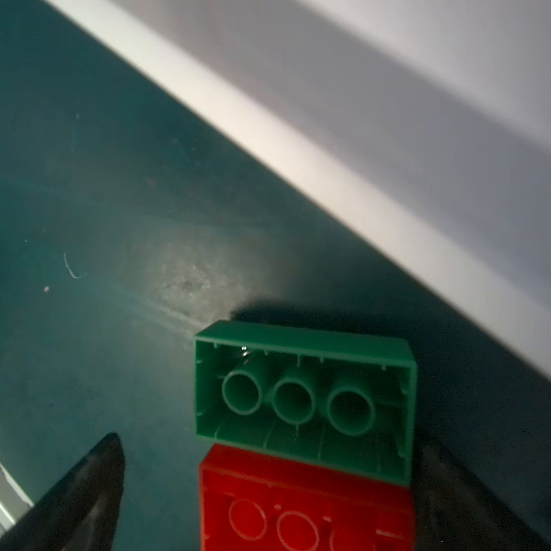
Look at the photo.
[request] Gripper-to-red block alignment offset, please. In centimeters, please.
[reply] right: 1.1 cm, down: 1.7 cm
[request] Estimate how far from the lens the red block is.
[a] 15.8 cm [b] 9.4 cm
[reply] [b] 9.4 cm
